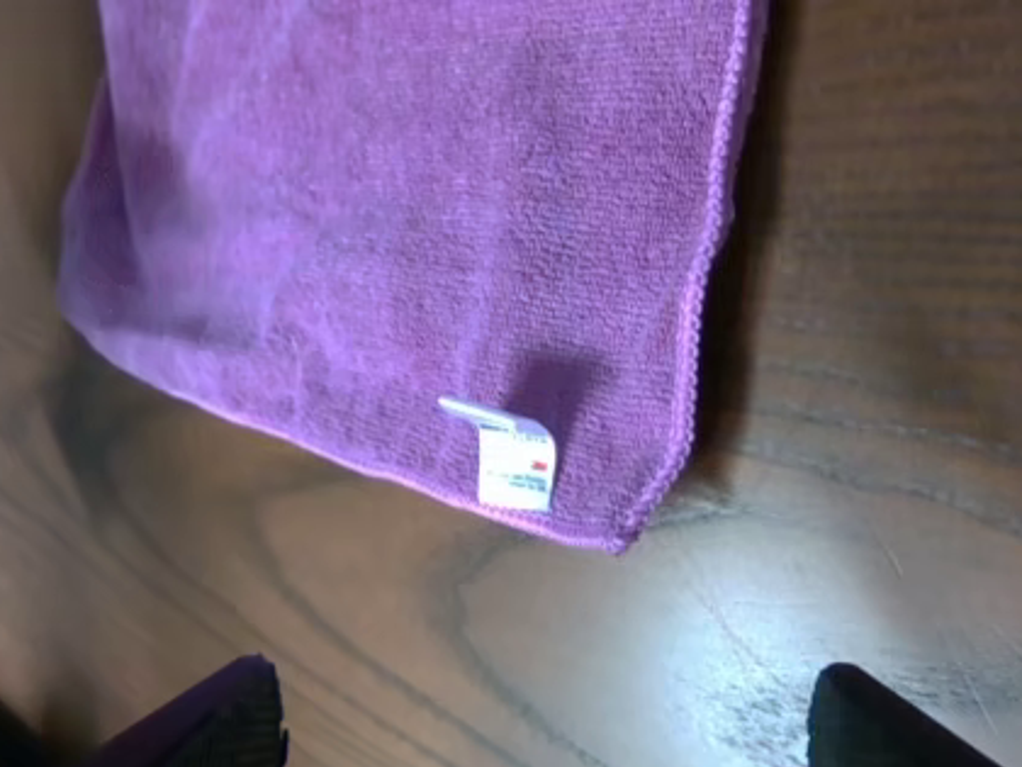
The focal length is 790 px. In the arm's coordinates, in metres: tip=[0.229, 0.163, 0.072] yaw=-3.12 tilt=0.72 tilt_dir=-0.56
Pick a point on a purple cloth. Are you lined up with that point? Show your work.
Purple cloth: pixel (397, 198)
Spot straight below the gripper: (781, 586)
Offset right in the image ≈ -0.113 m
Offset up in the image ≈ 0.094 m
Image right, in the arm's axes = (cos(yaw), sin(yaw)) = (cos(-3.12), sin(-3.12)) = (-1.000, -0.022)
Image up, in the arm's axes = (-sin(yaw), cos(yaw)) = (0.022, -1.000)
Move = offset right × image right + offset up × image up = -0.113 × (-1.000, -0.022) + 0.094 × (0.022, -1.000) = (0.115, -0.092) m
Goal = tip + move = (0.229, 0.163) + (0.115, -0.092) = (0.344, 0.071) m
Distance to move = √(0.115² + (-0.092)²) = 0.147 m
Lined up (within 0.02 m)? 0.147 ≥ 0.02, so no
